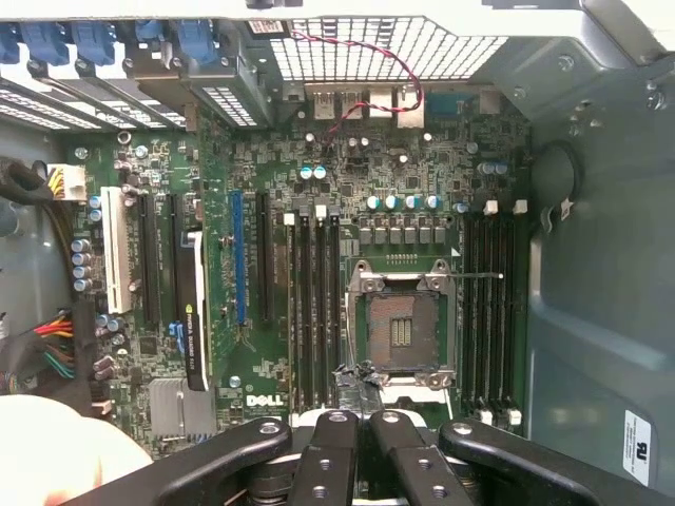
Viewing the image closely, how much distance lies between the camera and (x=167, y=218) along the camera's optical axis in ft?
0.949

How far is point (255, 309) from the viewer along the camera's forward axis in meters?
0.295

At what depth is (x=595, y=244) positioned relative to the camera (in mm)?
226

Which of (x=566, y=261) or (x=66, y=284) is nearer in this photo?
(x=566, y=261)

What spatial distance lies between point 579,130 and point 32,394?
35.0 cm

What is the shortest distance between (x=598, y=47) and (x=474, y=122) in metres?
0.134

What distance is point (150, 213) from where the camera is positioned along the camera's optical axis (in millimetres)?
282

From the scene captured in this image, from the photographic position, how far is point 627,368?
200mm

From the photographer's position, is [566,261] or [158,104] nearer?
[158,104]

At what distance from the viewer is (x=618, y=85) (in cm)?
17.2

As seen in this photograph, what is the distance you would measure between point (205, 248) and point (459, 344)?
190mm

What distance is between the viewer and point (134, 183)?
285 mm

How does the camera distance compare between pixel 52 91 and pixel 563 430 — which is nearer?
pixel 52 91

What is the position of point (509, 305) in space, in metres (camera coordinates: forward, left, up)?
(0.297, -0.124, -0.034)

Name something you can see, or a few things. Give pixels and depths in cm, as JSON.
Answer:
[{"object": "motherboard", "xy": [315, 264], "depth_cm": 29.1}, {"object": "gpu", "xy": [194, 311], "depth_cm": 22.4}]

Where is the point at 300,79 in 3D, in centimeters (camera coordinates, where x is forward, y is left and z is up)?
(24.5, 2.2, 10.6)

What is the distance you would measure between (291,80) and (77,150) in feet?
0.522

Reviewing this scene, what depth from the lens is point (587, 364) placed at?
0.760ft
